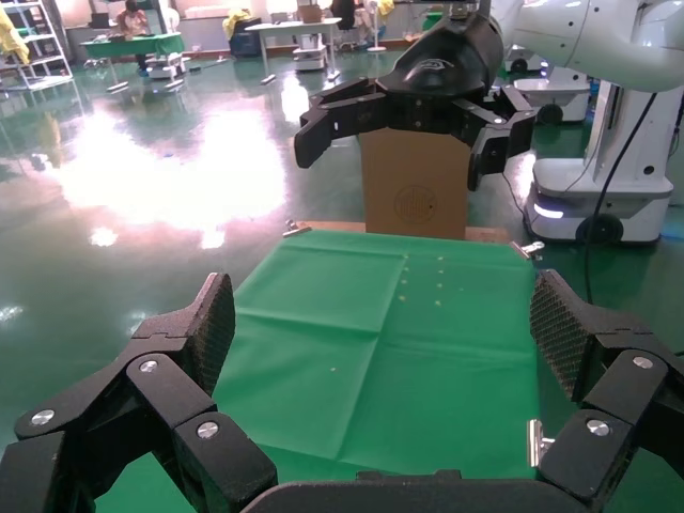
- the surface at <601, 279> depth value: 1.753 meters.
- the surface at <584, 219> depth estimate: 1.890 meters.
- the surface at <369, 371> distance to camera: 0.722 meters.
